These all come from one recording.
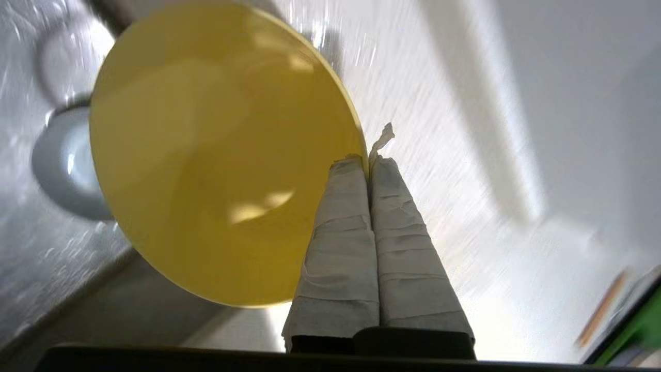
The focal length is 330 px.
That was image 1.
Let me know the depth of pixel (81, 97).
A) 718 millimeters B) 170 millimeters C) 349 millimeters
C)
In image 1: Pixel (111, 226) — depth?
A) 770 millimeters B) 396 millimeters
B)
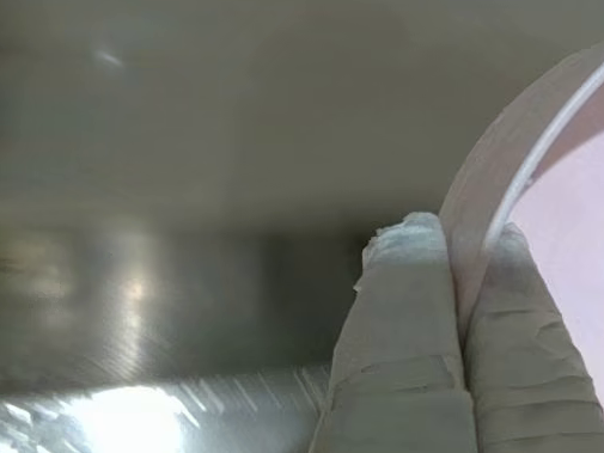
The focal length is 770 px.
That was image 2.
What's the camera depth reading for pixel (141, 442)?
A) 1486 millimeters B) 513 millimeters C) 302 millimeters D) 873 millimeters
B)
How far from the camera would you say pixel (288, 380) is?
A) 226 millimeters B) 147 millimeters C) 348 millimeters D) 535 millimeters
D)
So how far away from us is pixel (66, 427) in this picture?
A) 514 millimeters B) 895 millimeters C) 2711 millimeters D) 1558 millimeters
A)
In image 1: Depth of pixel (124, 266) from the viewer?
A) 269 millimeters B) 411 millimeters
B)
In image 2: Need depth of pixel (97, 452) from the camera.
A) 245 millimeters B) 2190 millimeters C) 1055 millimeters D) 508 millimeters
D)
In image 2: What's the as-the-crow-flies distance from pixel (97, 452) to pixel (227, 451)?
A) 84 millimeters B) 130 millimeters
A)
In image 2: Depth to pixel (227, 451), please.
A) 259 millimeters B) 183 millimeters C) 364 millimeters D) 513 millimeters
D)
